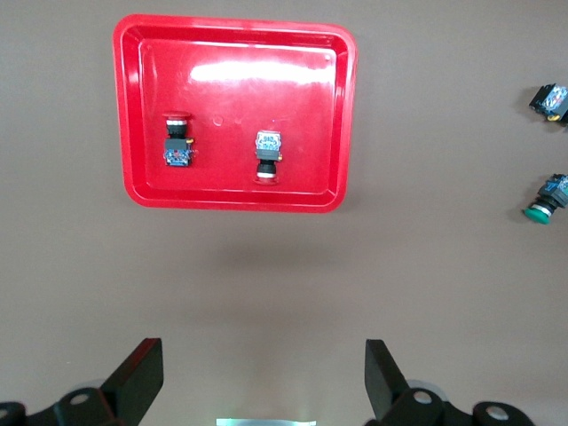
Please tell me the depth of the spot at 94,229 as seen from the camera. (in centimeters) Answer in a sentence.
The distance from the camera to the spot at 94,229 is 55.4 cm.
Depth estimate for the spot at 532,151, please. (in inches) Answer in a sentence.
Seen from the camera, the spot at 532,151 lies at a depth of 21.3 in.
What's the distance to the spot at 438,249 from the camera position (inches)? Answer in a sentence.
Along the camera's viewing axis, the spot at 438,249 is 22.8 in out.
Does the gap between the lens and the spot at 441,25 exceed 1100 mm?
no
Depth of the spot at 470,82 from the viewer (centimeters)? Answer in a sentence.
In camera coordinates, the spot at 470,82 has a depth of 51.2 cm.
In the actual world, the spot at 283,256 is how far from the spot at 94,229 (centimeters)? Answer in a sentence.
The vector from the spot at 283,256 to the spot at 94,229 has a length of 31.0 cm.
